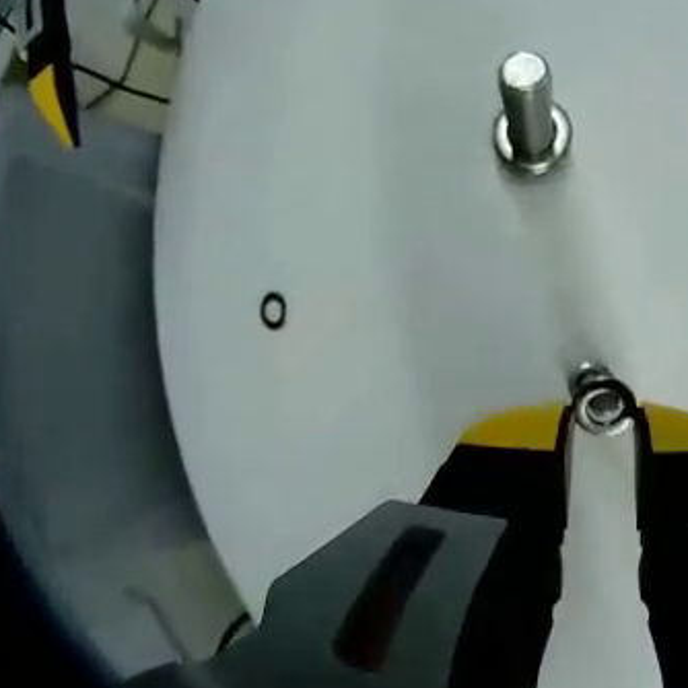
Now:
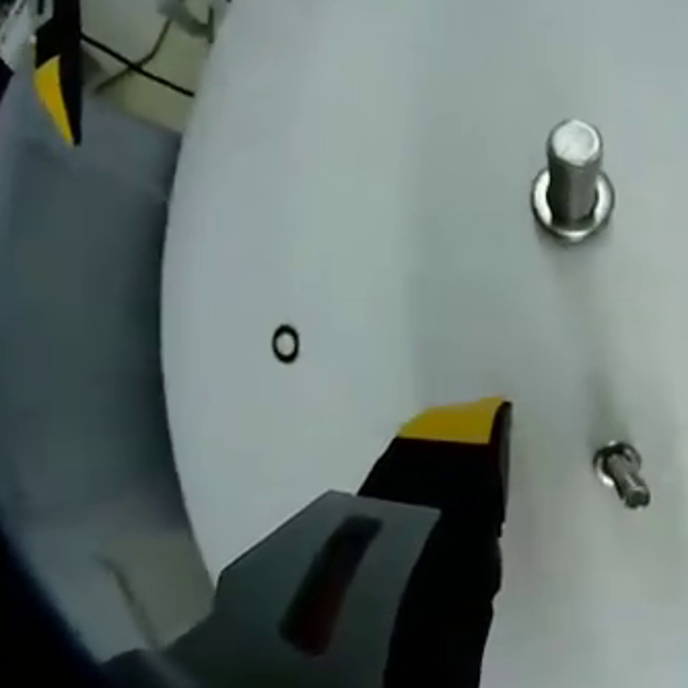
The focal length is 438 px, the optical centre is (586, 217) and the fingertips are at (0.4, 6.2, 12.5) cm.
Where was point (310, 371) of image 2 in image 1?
[298, 336]
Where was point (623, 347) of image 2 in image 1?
[592, 275]
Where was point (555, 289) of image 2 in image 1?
[521, 224]
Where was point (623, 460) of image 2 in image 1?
[600, 389]
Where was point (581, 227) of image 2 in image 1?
[542, 159]
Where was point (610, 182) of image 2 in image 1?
[566, 113]
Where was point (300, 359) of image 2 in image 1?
[288, 324]
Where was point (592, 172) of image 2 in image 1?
[544, 101]
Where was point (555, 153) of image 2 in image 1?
[505, 83]
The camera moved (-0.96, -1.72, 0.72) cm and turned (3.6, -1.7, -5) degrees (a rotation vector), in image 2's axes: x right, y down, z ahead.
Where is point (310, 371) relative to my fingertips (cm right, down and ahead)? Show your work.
Same point in image 1: (298, 336)
Lens distortion: too large to triangulate
Depth by eye ~ 16.6 cm
Right of the camera ~ -13.0 cm
Down from the camera ~ 7.2 cm
Offset = (right, down, depth) - fingertips = (-13.0, 7.2, 16.6) - (0.4, 6.2, 12.5) = (-13.4, 1.0, 4.1) cm
Between the fingers? no
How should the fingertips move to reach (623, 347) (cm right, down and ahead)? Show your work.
Same point in image 1: (592, 275)
Lens distortion: too large to triangulate
Depth by eye ~ 18.1 cm
Right of the camera = (x - centre x) * depth / focal length = (623 - 586) * 18.1 / 438 = 1.5 cm
Down from the camera = (y - centre y) * depth / focal length = (347 - 217) * 18.1 / 438 = 5.4 cm
Offset = (right, down, depth) - fingertips = (1.5, 5.4, 18.1) - (0.4, 6.2, 12.5) = (1.1, -0.8, 5.6) cm
Between the fingers? no
